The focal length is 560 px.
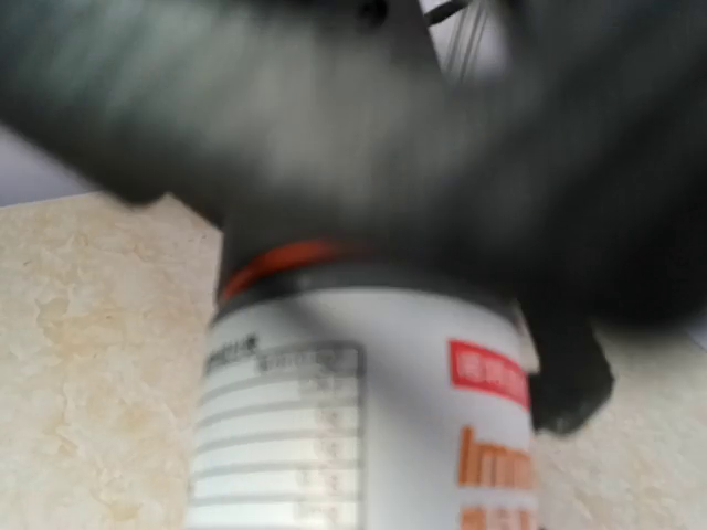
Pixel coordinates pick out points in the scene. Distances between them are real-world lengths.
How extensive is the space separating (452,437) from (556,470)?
38.0 cm

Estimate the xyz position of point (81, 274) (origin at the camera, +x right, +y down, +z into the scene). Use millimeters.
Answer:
(-240, 8, 480)

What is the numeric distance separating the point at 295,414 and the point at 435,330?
0.020 metres

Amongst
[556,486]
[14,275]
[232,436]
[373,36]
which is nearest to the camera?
[232,436]

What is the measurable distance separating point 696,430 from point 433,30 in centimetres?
63.2

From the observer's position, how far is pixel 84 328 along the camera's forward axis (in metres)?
0.426

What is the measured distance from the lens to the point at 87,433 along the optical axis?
350mm

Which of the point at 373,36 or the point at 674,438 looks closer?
the point at 373,36

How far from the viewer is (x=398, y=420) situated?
6.1 cm

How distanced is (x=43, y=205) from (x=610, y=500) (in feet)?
1.964

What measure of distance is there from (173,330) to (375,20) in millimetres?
386

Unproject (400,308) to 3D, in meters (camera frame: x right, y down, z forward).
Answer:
(0.006, 0.005, 0.069)

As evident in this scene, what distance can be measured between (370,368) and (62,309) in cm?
44.6

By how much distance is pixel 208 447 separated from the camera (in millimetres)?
69

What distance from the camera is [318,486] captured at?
0.190 feet

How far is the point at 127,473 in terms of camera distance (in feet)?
1.090

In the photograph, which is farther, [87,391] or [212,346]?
[87,391]

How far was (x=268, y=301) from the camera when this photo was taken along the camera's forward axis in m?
0.072

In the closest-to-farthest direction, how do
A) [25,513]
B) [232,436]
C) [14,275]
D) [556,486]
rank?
[232,436]
[25,513]
[556,486]
[14,275]

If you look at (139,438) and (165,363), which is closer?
(139,438)

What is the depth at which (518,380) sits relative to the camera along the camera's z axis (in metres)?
0.076

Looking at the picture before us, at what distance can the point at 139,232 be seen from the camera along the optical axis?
54.6 cm

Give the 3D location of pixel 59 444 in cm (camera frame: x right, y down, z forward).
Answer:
(-19.0, 11.8, 33.8)
